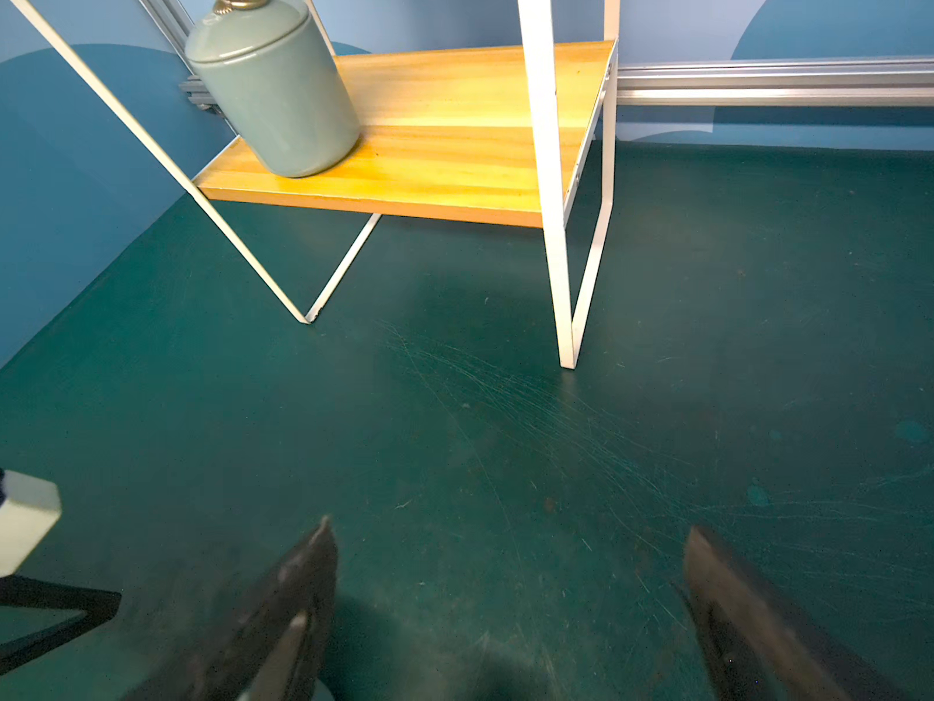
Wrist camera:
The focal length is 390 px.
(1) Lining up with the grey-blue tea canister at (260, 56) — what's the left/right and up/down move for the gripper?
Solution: You'd go 141 mm to the left and 120 mm up.
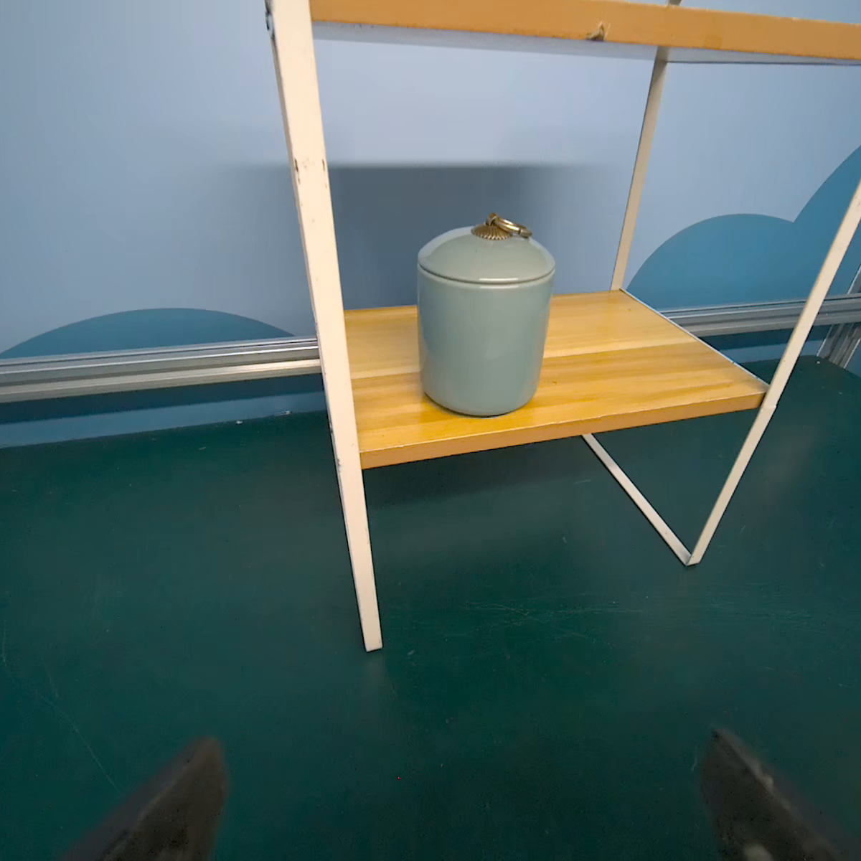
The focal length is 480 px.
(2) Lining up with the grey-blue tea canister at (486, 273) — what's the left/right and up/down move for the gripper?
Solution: You'd go 12 mm to the right and 61 mm up.
